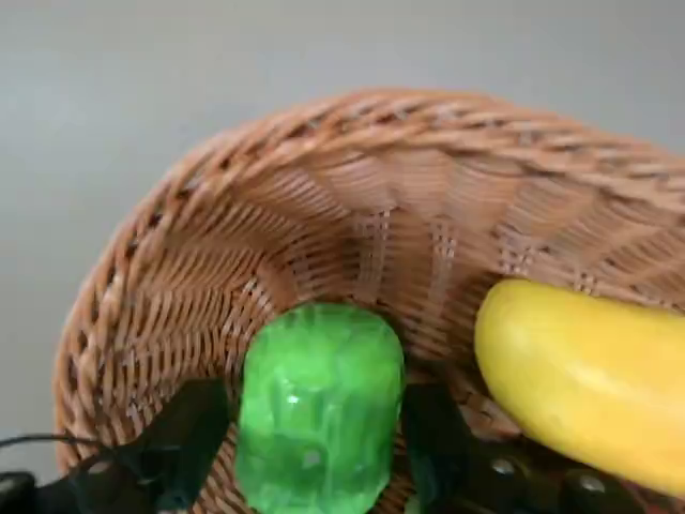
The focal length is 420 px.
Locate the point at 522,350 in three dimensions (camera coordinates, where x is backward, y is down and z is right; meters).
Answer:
(-0.143, 0.031, 0.061)

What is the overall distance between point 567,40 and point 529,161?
0.099 metres

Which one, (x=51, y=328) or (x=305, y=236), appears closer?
(x=305, y=236)

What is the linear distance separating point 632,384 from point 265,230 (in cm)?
14.4

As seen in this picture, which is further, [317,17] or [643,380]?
[317,17]

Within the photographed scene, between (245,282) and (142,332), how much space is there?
50 millimetres

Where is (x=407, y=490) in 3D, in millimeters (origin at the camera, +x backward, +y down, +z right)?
(-198, 110, 30)

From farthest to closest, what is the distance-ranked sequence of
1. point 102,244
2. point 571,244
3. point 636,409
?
point 102,244 > point 571,244 > point 636,409

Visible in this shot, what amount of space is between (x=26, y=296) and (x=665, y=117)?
32.5 cm

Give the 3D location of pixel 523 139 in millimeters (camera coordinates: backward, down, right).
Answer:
(-125, -37, 54)

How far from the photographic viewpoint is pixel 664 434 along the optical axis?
0.432ft

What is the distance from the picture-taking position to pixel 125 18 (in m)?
0.196

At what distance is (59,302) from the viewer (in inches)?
8.49

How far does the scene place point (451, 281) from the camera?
187 millimetres

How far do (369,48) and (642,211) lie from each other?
13.2cm

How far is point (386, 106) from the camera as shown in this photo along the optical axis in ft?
0.410

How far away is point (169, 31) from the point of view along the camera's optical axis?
0.642 feet

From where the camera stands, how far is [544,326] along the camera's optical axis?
0.141 m

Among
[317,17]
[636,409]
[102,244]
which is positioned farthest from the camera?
[102,244]

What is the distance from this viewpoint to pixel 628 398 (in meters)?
0.133

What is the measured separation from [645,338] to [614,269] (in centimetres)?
4.0

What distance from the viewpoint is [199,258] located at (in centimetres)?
16.4

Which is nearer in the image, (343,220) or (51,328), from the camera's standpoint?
(343,220)
